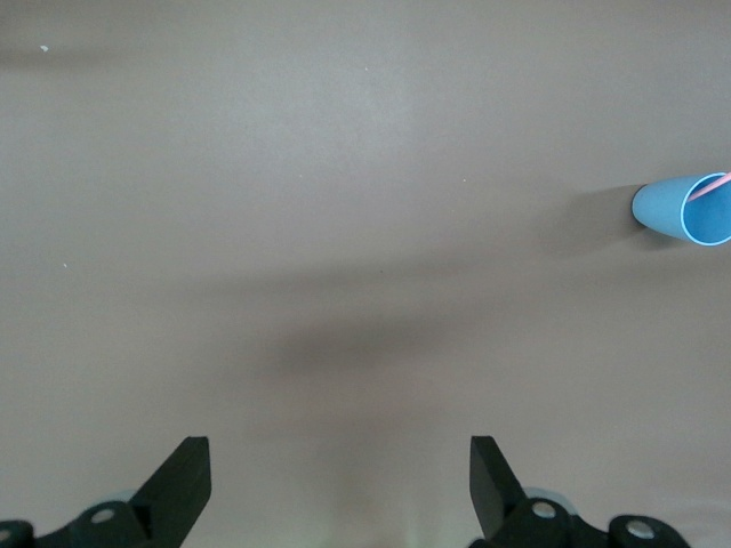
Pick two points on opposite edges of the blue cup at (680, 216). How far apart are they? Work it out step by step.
True span ~ 7.1 cm
Edge pixels: (680, 177), (680, 239)
Span in pixels = 239 - 177 = 62 px
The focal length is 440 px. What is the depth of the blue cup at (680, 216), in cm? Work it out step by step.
Distance = focal length * true span / span in pixels = 440 * 7.1 / 62 = 50.4 cm
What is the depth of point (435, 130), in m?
0.53
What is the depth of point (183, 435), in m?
0.61
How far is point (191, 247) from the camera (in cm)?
54.4
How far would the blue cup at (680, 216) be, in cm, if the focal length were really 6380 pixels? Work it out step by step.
Distance = focal length * true span / span in pixels = 6380 * 7.1 / 62 = 730.6 cm
